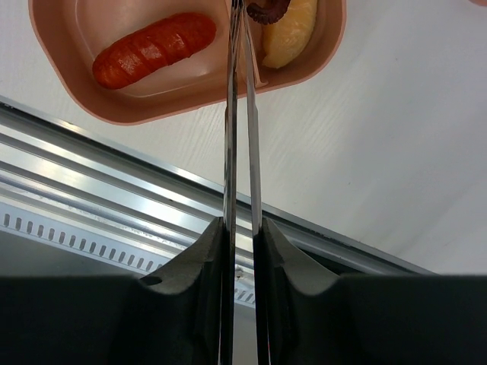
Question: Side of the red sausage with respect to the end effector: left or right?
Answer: left

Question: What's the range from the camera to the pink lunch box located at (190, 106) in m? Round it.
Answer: about 0.21 meters

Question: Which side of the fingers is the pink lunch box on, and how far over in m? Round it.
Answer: 0.04 meters to the left

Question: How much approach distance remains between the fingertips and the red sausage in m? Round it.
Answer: about 0.11 meters

